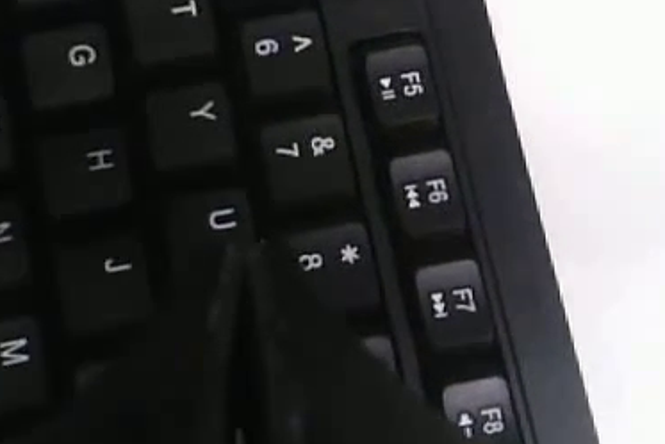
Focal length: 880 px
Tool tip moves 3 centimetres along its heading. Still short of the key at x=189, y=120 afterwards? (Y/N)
Y.
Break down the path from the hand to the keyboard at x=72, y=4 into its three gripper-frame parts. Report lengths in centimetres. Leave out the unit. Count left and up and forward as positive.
+2.9, +3.6, +5.3
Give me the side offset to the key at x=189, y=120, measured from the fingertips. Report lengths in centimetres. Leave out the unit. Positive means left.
+0.8
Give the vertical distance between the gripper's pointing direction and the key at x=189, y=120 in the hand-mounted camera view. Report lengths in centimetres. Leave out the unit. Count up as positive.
+1.8
